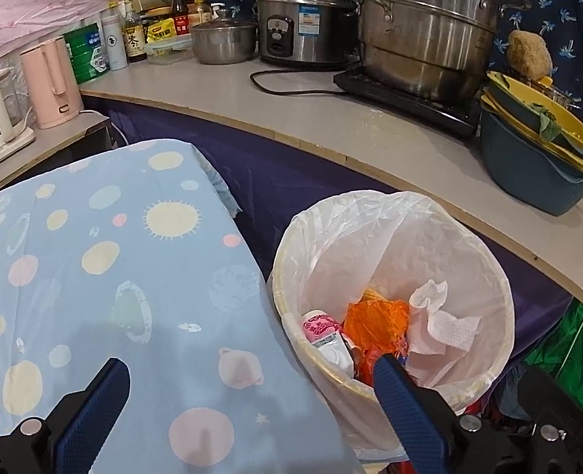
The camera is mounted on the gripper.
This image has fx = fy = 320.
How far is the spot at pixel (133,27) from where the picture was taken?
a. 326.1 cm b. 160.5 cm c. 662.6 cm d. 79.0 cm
d
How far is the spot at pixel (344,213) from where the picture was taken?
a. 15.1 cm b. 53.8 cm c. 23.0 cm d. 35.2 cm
d
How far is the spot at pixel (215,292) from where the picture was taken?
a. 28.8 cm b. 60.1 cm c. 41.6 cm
a
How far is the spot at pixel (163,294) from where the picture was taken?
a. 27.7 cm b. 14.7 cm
a
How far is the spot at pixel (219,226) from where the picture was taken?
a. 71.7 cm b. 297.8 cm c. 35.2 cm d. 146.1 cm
c
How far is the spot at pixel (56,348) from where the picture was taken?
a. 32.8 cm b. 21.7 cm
b
